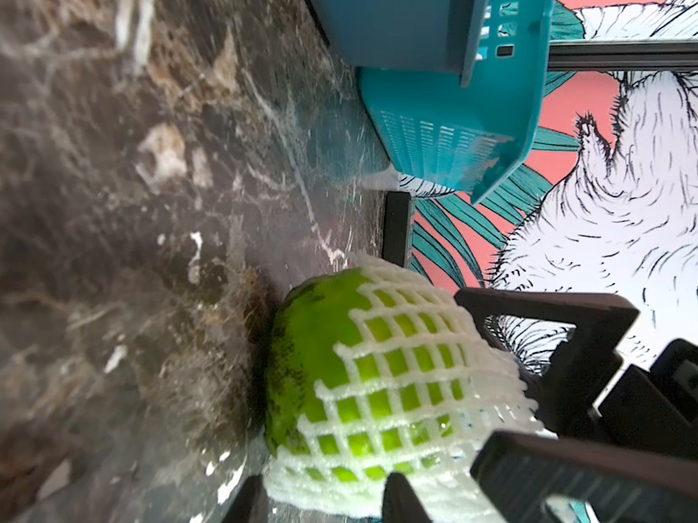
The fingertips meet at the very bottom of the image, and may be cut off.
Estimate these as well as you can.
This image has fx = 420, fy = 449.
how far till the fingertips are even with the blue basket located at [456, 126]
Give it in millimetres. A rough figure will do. around 207 mm
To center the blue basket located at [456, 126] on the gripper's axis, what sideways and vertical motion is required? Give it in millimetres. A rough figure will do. 84 mm to the right, 36 mm up
